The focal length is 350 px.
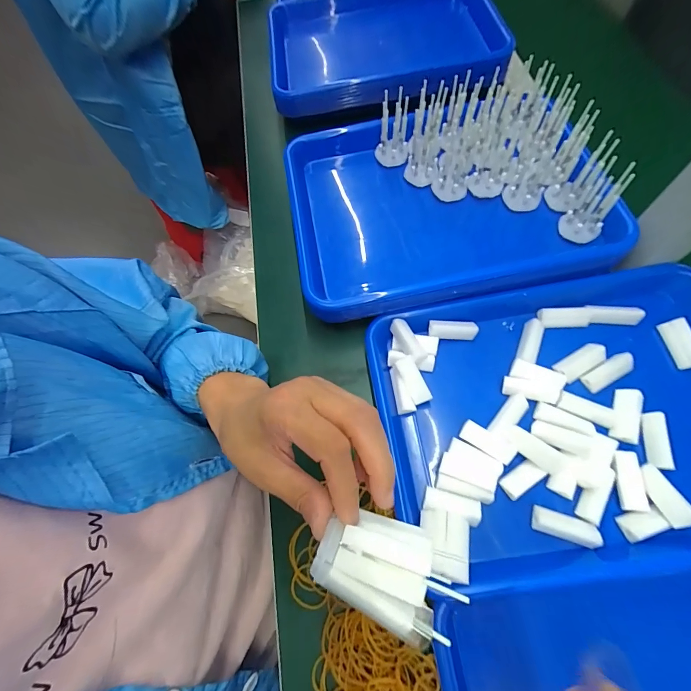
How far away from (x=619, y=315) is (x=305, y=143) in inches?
15.60

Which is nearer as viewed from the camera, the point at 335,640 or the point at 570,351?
the point at 335,640

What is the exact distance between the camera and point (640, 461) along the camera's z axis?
0.29 meters

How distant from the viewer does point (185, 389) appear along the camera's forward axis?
275 millimetres

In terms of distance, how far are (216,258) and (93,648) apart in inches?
44.63

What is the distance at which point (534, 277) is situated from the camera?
33.8 cm

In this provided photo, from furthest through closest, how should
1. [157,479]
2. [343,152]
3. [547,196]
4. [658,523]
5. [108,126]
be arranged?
[108,126], [343,152], [547,196], [658,523], [157,479]

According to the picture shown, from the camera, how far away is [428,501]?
0.29m

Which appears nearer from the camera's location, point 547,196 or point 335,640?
point 335,640

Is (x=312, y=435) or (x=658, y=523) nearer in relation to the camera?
(x=312, y=435)

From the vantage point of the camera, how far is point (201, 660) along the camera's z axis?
0.799ft

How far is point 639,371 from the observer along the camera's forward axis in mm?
332

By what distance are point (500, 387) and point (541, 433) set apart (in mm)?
52

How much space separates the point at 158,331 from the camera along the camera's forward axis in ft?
0.97

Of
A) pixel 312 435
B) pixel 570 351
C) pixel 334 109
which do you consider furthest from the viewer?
pixel 334 109

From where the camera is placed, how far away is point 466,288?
34.0 centimetres

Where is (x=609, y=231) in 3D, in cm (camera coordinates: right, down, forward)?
(25.9, -11.2, 34.0)

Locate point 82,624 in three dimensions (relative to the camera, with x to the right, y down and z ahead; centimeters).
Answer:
(-14.2, 15.1, 18.8)

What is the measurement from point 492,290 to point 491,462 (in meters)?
0.17

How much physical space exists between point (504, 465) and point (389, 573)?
17.2 cm

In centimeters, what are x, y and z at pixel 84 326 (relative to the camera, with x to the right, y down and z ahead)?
(-18.3, -1.4, 24.3)

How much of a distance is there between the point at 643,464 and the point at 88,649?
40.7 centimetres

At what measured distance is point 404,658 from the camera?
26.0cm
